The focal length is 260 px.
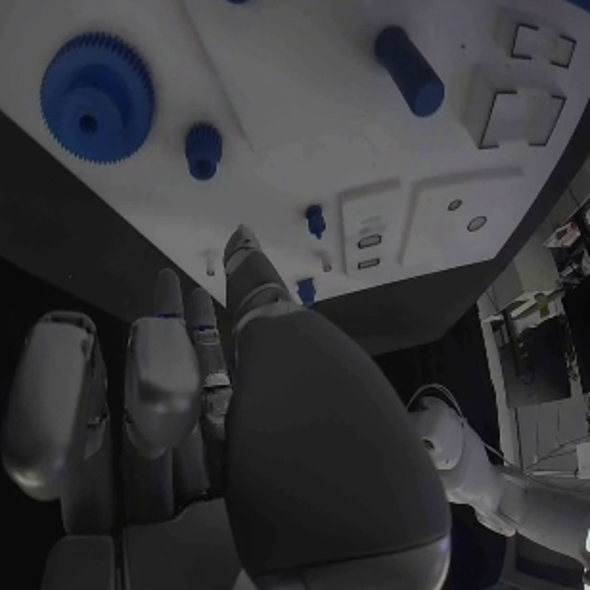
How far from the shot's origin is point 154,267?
23.3cm

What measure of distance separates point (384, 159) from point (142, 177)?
16.8 centimetres

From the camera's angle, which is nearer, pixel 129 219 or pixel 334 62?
pixel 334 62

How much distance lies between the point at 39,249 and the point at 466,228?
42.7 centimetres

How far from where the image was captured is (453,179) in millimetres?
193

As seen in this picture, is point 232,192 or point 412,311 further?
point 412,311

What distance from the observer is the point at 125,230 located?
184 mm

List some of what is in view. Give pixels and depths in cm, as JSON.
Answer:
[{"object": "blue gear", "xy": [92, 87], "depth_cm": 8.0}]

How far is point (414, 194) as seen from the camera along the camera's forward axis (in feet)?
0.67

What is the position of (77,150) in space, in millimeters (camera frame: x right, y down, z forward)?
(-112, -69, 100)

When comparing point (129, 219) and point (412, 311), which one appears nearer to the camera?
point (129, 219)

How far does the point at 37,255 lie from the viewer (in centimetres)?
16.7

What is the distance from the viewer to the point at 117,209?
0.535 ft

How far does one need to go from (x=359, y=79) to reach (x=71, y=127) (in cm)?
14.4

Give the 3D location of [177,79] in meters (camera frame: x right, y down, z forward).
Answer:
(-0.056, -0.092, 0.109)

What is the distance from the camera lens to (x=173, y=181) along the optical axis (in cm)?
15.9

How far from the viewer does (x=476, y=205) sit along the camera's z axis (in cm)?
21.4
